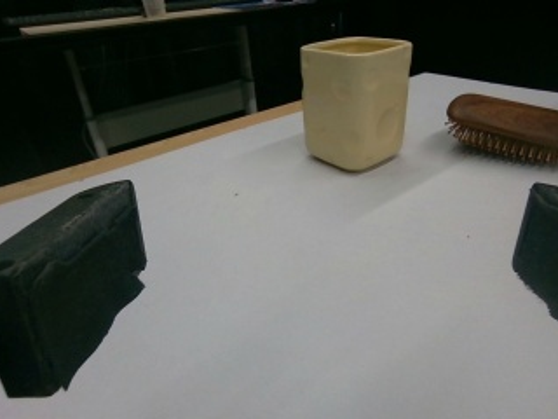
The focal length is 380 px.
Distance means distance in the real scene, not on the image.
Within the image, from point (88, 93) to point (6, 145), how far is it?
35.3cm

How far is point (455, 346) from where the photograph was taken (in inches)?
7.50

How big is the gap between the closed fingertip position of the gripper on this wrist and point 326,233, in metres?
0.178

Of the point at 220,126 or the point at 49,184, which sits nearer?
the point at 49,184

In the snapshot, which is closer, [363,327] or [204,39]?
[363,327]

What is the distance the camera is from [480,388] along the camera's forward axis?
170mm

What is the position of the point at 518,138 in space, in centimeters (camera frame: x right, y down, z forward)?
(23.0, -6.8, 34.7)

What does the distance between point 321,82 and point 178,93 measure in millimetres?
1627

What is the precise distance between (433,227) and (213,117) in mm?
1742

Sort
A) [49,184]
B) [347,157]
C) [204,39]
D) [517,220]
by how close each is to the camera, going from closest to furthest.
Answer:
1. [517,220]
2. [347,157]
3. [49,184]
4. [204,39]

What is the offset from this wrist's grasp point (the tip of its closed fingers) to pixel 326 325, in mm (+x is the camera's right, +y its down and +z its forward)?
(10, 63, 100)

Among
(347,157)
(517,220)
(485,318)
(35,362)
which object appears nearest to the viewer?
(35,362)

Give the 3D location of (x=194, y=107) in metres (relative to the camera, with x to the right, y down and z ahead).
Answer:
(-0.396, -0.482, 1.813)

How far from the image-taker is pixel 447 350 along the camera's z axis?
189 mm

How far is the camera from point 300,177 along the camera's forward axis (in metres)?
0.371

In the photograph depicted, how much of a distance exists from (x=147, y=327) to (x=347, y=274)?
125 millimetres

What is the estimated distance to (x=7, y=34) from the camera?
47.56 inches

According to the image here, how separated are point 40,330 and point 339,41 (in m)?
0.380

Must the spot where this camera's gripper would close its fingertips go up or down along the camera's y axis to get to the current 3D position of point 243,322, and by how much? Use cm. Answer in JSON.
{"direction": "down", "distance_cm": 6.2}

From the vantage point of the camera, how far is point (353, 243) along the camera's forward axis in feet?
0.895

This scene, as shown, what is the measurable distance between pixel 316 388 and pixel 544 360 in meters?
0.114

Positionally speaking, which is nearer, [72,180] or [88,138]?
[72,180]

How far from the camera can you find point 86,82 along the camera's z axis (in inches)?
61.43

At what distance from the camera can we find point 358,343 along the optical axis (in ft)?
0.651

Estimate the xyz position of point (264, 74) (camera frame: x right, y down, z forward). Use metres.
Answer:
(-0.074, -0.707, 1.986)

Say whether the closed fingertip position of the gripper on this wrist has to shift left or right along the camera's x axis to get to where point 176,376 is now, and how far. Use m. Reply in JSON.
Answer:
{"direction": "left", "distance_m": 0.067}

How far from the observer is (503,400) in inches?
6.43
